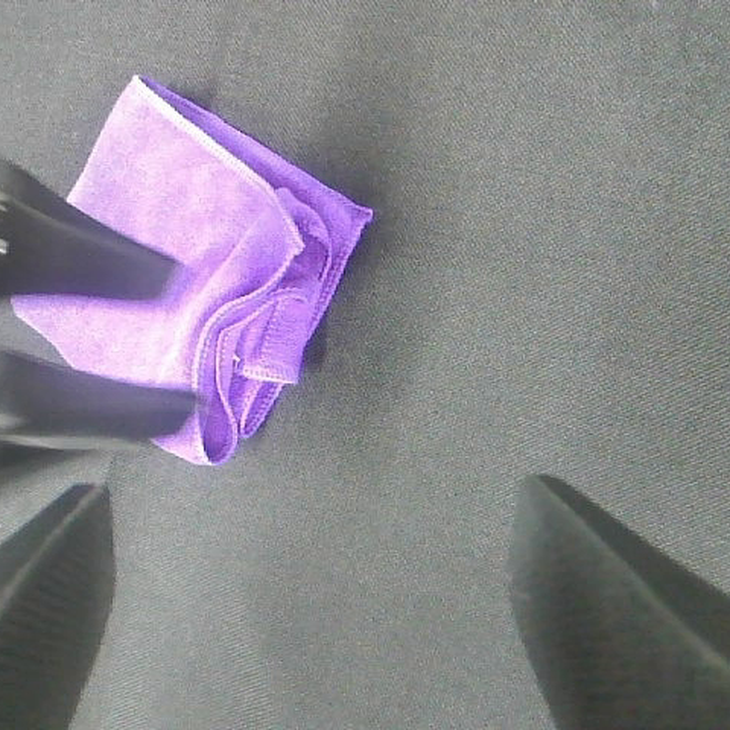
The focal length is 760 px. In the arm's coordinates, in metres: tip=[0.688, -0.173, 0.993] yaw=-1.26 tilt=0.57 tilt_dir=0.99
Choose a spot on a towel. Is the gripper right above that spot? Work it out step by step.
Towel: pixel (262, 236)
Where the gripper would land: (492, 441)
Gap right in the picture: about -0.104 m
Gap up in the picture: about 0.097 m
Picture right, in the arm's axes = (cos(yaw), sin(yaw)) = (cos(-1.26), sin(-1.26)) = (0.306, -0.952)
Picture up, in the arm's axes = (-sin(yaw), cos(yaw)) = (0.952, 0.306)
Move = gap right * picture right + gap up * picture up = -0.104 * (0.306, -0.952) + 0.097 * (0.952, 0.306) = (0.061, 0.129) m
Goal = tip + move = (0.688, -0.173) + (0.061, 0.129) = (0.749, -0.044) m
Length of the move = sqrt(0.061^2 + 0.129^2) = 0.143 m
Lined up (within 0.02 m)? 0.143 >= 0.02, so no
